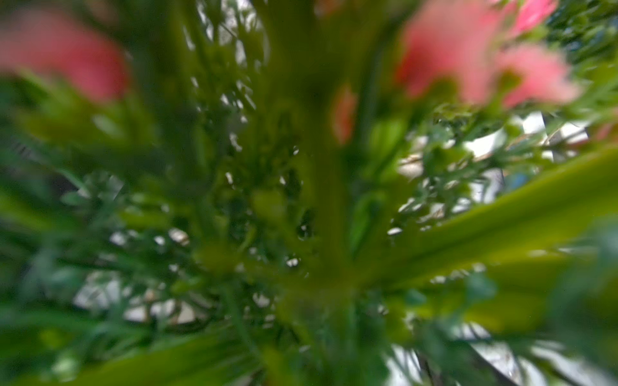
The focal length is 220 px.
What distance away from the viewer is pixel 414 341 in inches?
3.61

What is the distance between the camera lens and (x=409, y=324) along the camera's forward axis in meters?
0.098

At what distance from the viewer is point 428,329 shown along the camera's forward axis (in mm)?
88

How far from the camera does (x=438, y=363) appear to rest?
0.258 ft
